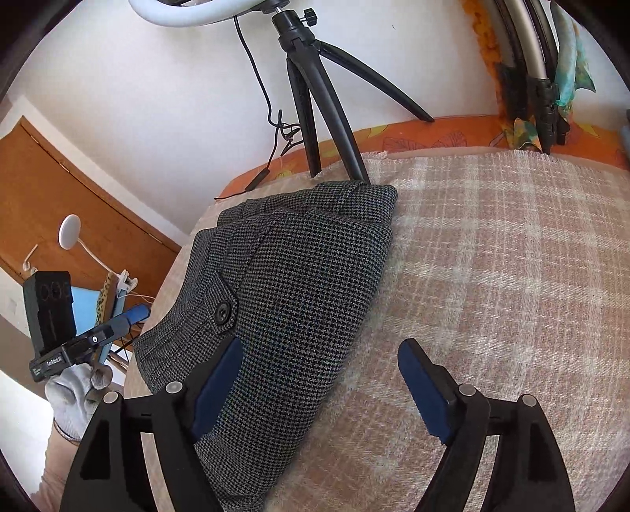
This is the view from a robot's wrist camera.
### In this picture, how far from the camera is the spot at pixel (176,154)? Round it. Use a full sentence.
The range from the camera to the spot at pixel (176,154) is 56 centimeters.

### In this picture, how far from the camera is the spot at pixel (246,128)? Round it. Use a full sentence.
The range from the camera to the spot at pixel (246,128) is 38 centimeters.

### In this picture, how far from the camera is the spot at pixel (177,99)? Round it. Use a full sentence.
The range from the camera to the spot at pixel (177,99) is 34 centimeters.

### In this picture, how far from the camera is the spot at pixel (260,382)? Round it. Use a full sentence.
The range from the camera to the spot at pixel (260,382) is 13 centimeters.

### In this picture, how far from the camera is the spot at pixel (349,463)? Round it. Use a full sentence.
The range from the camera to the spot at pixel (349,463) is 11 centimeters.

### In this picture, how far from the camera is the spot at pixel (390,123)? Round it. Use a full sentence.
The range from the camera to the spot at pixel (390,123) is 27 centimeters.

